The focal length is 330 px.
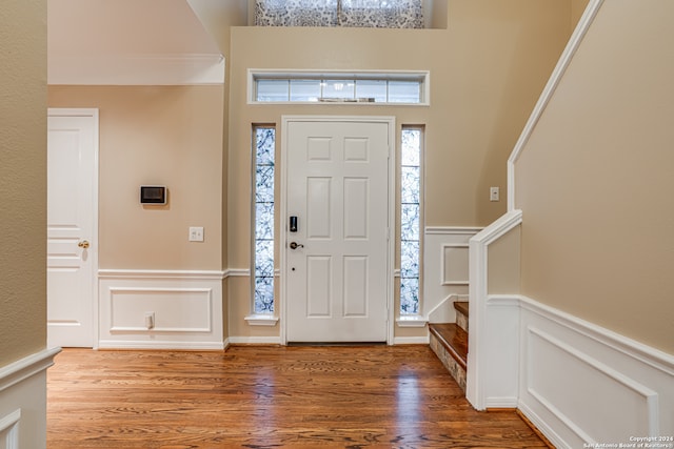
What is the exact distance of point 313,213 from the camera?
2.91 meters

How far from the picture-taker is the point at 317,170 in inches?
115

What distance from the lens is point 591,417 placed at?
1430mm

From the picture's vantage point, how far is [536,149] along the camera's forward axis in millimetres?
1847

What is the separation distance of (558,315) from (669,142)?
34.7 inches

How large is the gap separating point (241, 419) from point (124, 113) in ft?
8.45

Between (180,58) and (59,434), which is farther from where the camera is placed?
(180,58)

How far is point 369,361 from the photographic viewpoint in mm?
2615

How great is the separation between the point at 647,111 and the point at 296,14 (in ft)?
9.58

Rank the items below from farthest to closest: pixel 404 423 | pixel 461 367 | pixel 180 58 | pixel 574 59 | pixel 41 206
pixel 180 58
pixel 461 367
pixel 404 423
pixel 574 59
pixel 41 206

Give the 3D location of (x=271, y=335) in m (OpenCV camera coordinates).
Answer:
(-0.59, 1.00, 2.95)

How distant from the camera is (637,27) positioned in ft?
4.05

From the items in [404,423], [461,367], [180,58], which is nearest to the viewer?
[404,423]

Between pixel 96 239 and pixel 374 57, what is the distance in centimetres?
287

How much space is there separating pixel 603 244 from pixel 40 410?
82.5 inches

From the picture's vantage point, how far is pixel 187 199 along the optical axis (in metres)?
2.80

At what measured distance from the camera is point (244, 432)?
1.77 metres

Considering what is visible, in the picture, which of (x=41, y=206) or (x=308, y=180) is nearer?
(x=41, y=206)

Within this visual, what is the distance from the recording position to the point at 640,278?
1.18m

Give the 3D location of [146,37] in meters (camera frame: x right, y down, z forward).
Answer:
(-1.41, -1.40, 2.44)

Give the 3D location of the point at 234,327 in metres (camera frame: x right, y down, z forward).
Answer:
(-0.92, 0.93, 2.95)

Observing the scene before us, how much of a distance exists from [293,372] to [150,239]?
5.40 ft
